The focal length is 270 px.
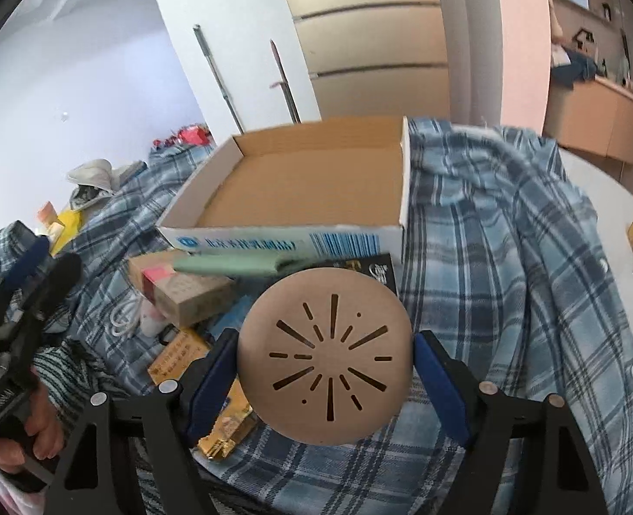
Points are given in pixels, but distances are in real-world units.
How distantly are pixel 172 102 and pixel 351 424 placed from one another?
11.668ft

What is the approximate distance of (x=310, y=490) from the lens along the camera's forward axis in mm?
105

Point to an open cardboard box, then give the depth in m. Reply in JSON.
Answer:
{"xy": [283, 241], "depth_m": 0.204}

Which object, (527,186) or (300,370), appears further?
(527,186)

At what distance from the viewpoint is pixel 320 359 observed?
0.340 ft

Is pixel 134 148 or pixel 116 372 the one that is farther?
pixel 134 148

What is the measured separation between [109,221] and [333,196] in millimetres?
335

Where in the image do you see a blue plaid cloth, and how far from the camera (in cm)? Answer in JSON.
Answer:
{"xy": [499, 275], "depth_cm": 16.3}

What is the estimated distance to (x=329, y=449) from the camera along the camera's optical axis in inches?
4.78

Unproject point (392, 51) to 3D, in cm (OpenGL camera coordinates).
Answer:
(25.8, 72.1, -70.0)

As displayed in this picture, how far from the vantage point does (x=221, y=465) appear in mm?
118

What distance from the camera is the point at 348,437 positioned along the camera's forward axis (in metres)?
0.093

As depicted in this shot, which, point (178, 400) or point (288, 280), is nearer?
point (178, 400)

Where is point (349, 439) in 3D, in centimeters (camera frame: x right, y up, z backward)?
(1.4, -7.7, -9.4)

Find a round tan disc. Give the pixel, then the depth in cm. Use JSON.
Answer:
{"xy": [326, 356], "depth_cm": 10.4}

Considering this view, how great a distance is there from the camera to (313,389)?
0.099 metres

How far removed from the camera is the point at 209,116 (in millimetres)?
1544

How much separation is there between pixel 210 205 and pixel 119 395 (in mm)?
236

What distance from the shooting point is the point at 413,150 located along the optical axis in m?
0.286

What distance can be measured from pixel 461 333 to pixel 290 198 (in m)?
0.206
